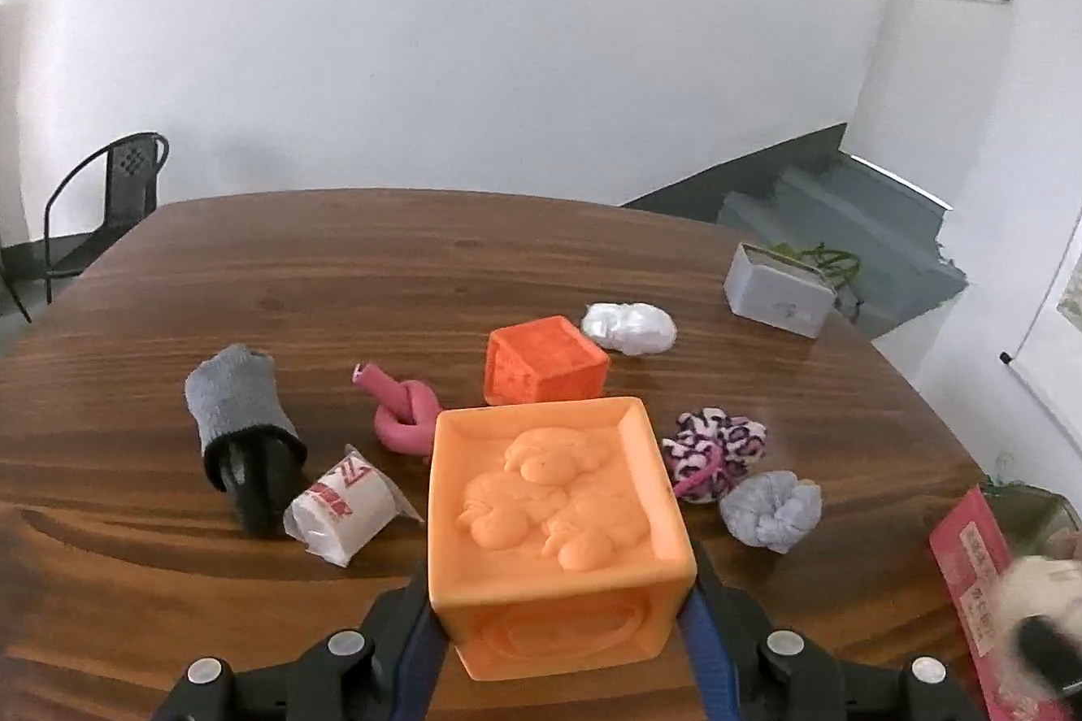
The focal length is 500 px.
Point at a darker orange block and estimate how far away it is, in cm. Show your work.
Position in the image: (545, 359)
Edge pixels: (485, 363), (608, 355)
Size in the image = sqrt((608 - 485)^2 + (363 - 355)^2) = 123 px
True size ≈ 7.5 cm
Depth = focal length * true size / size in the image = 500 * 7.5 / 123 = 30.5 cm
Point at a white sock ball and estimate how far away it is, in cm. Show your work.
Position in the image: (631, 326)
Edge pixels: (628, 303), (628, 355)
Size in the image = 355 - 303 = 52 px
True size ≈ 4.0 cm
Depth = focal length * true size / size in the image = 500 * 4.0 / 52 = 38.5 cm
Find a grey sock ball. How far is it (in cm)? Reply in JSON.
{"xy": [771, 509], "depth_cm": 25.3}
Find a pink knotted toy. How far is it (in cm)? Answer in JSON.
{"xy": [404, 410], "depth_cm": 27.6}
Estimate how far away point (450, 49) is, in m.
1.36
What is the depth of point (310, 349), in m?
0.33
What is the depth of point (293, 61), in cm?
126.9
